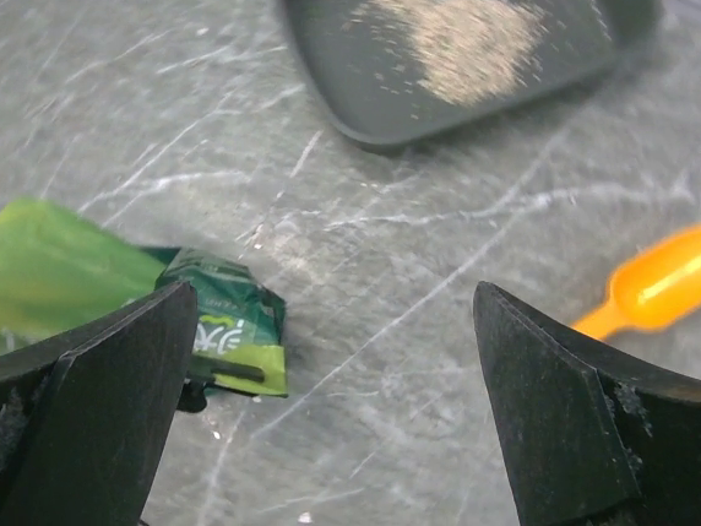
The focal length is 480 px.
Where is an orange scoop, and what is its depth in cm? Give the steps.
Position in the image: (667, 281)
Endpoints: (638, 255), (676, 319)
Apparent size = √((676 − 638)² + (319 − 255)²) = 74 px
Actual size ≈ 6.0 cm
Distance = focal length × actual size ÷ apparent size = 480 × 6.0 ÷ 74 = 38.9 cm
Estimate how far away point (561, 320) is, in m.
0.445
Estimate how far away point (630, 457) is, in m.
0.064
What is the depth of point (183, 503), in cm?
41.4
